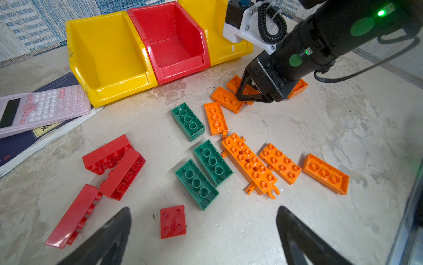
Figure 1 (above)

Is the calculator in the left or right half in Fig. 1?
Left

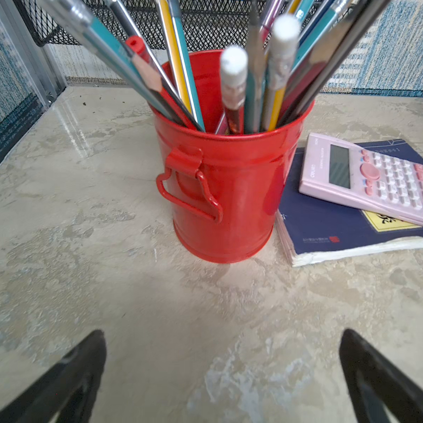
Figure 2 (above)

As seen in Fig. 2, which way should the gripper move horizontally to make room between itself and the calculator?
Left

